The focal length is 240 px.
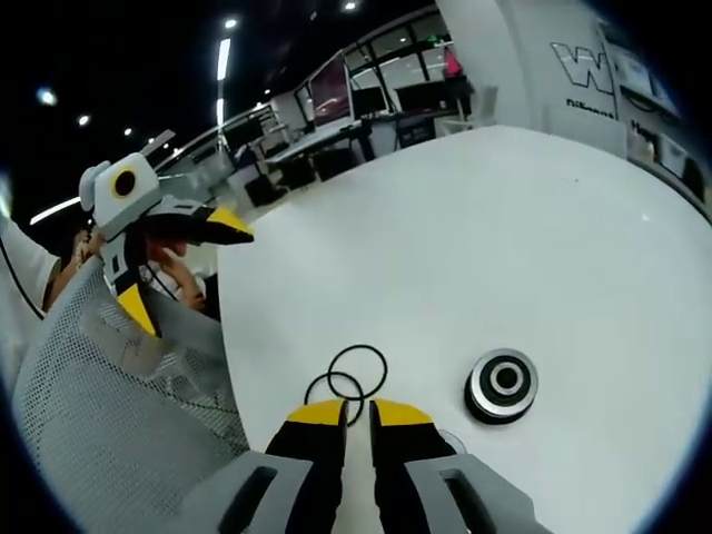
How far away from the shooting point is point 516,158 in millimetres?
379

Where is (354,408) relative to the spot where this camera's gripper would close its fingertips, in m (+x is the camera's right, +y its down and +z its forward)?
(-0.007, 0.018, 0.011)

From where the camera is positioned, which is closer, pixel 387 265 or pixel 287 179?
pixel 387 265

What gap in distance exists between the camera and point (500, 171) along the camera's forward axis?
339 mm

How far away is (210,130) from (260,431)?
551.8cm

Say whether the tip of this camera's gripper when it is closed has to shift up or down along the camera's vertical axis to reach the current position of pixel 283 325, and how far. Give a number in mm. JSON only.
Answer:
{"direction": "up", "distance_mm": 23}

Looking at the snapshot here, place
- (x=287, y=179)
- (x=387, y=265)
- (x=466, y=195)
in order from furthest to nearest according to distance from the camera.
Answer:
(x=287, y=179) > (x=466, y=195) > (x=387, y=265)

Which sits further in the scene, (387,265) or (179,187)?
(179,187)

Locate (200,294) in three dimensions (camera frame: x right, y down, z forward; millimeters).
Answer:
(-536, 34, 667)

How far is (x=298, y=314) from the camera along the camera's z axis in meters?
0.217

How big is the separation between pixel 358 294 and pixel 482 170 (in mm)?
347

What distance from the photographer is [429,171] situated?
0.403 metres

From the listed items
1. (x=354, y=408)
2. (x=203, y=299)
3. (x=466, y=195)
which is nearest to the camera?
(x=354, y=408)

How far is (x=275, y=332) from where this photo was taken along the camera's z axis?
20.8 centimetres

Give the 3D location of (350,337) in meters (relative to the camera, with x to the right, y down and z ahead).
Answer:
(-0.007, 0.042, 0.180)

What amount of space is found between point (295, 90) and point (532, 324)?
17.738ft

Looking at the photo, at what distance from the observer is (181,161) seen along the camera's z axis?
331.9 cm

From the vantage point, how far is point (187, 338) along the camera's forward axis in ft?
0.683

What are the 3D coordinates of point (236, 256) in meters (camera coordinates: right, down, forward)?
(-0.215, -0.049, 0.371)

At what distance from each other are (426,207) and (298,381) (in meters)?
0.260

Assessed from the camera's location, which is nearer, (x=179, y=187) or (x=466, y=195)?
(x=466, y=195)

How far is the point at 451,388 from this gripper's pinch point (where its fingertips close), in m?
0.053

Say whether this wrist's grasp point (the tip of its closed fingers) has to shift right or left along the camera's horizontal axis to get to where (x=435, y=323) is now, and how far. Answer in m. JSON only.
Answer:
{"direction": "right", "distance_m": 0.052}

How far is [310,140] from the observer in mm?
537

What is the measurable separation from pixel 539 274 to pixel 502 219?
0.319 ft

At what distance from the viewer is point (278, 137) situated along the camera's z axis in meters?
3.338

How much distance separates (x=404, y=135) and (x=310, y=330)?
2.130 meters
